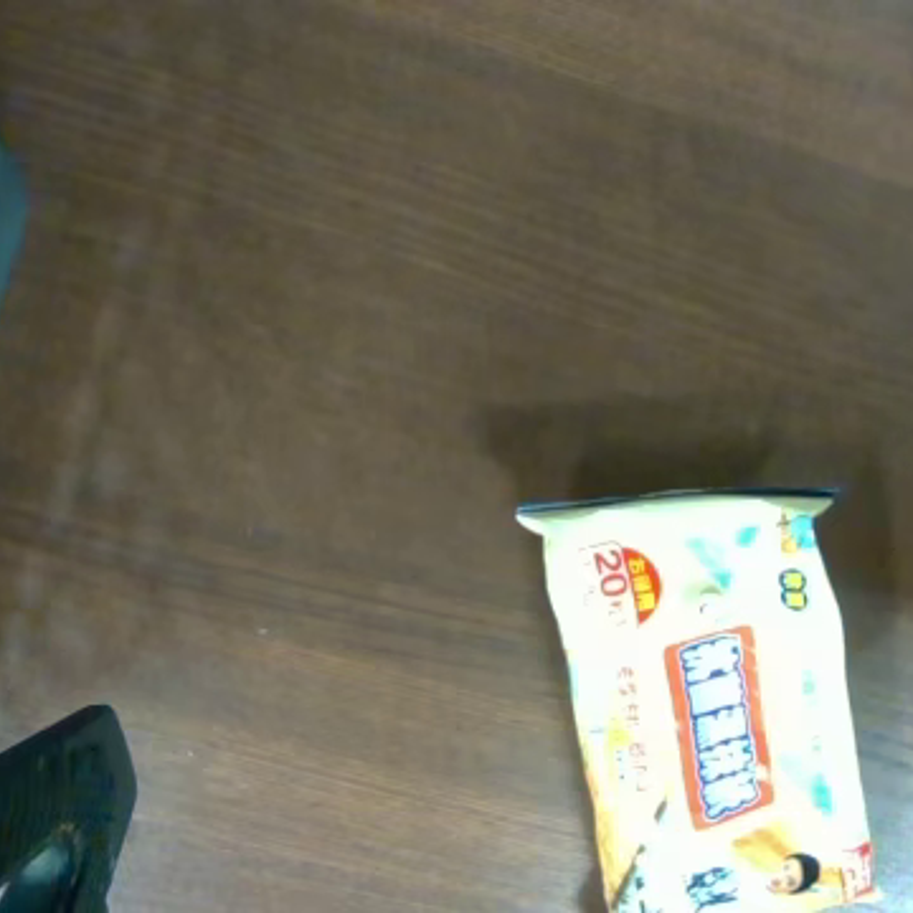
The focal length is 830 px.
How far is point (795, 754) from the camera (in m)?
0.352
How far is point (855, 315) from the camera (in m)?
0.387
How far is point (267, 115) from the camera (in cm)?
36.1
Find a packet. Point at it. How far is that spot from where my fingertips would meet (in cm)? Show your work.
Where the fingertips would meet: pixel (531, 749), depth ≈ 9.5 cm
Packet: pixel (693, 599), depth ≈ 34.2 cm
Ahead = object depth − fingertip depth = 34.2 − 9.5 = 24.7 cm
Right of the fingertips ≈ 6.5 cm
Down from the fingertips ≈ 2.5 cm
Distance = √(ahead² + right² + down²) = √(24.7² + 6.5² + 2.5²) = 25.7 cm
